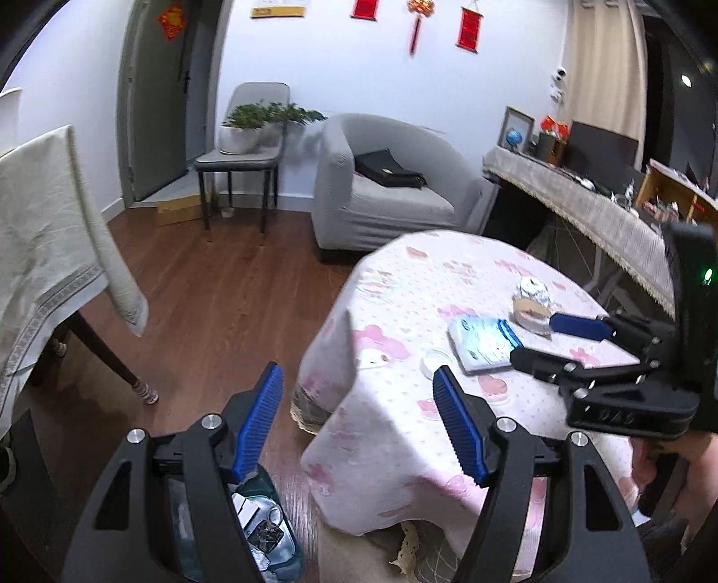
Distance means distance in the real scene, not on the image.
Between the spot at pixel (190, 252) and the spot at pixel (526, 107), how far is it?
218.6 cm.
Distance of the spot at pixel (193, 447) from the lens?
5.9 cm.
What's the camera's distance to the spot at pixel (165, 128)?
161.9 cm.
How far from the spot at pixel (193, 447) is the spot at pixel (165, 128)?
270.7 cm.
